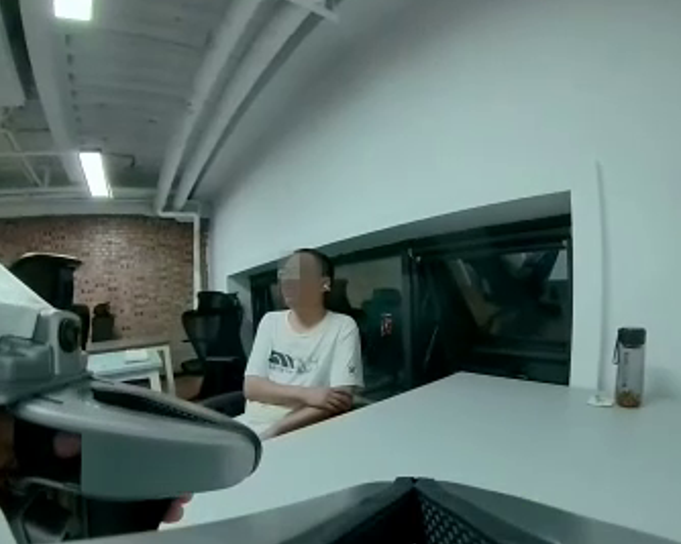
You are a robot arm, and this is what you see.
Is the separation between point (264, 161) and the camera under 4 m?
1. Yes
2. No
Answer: 1. Yes
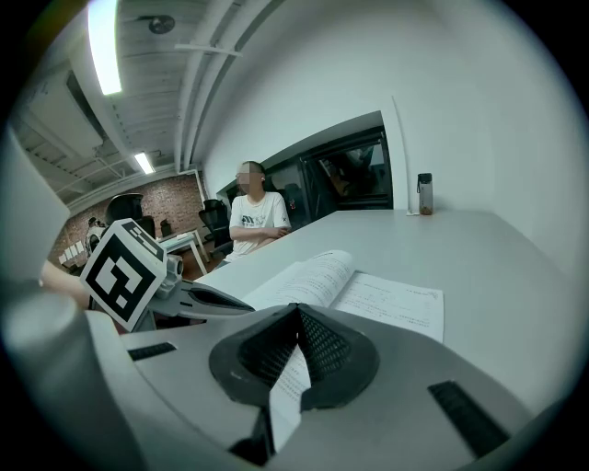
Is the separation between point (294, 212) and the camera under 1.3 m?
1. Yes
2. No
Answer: 2. No
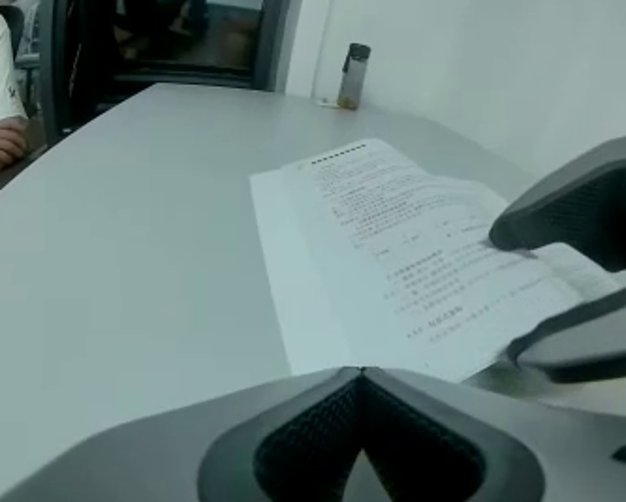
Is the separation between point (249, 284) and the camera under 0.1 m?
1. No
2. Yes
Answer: 1. No
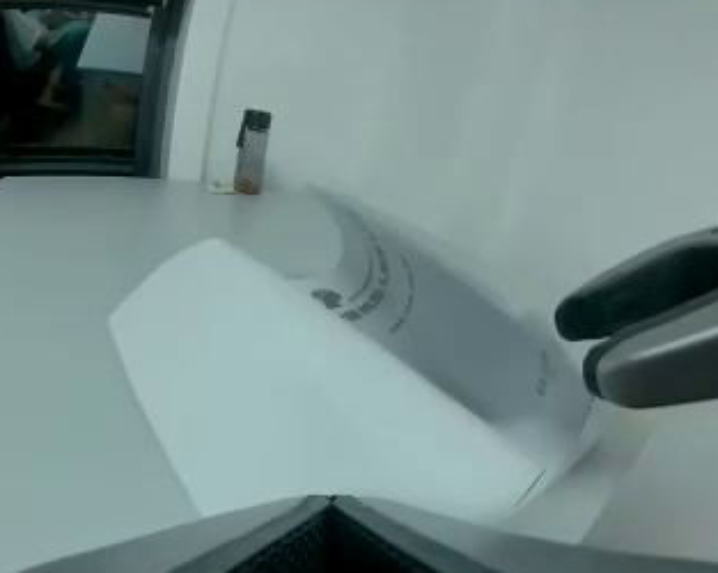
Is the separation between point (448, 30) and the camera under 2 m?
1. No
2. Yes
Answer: 2. Yes
